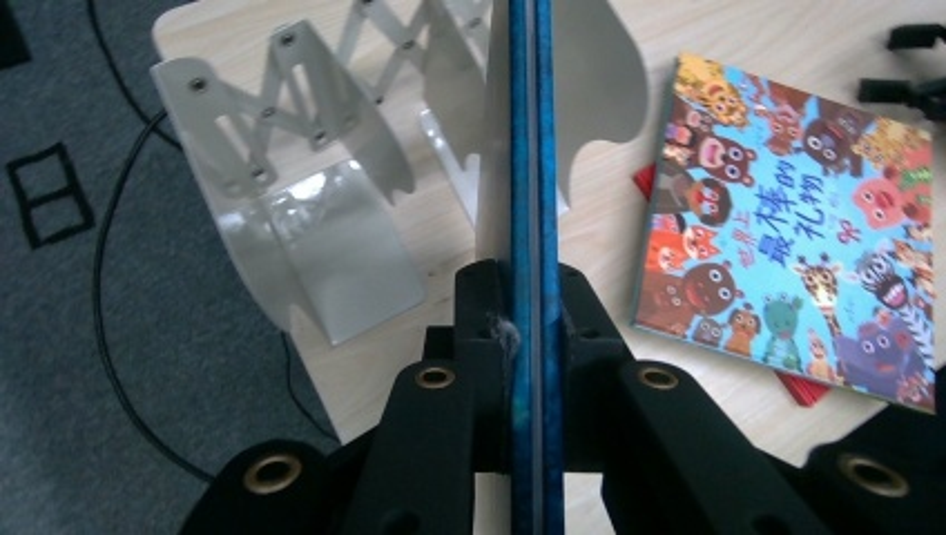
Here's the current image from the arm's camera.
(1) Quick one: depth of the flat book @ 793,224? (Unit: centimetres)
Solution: ~41.5 centimetres
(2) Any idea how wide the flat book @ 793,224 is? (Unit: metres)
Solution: ~0.260 metres
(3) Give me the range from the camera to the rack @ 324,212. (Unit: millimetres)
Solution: ~398 millimetres
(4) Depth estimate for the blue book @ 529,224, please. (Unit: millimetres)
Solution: ~86 millimetres
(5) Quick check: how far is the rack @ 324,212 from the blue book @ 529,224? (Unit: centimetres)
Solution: ~34.1 centimetres
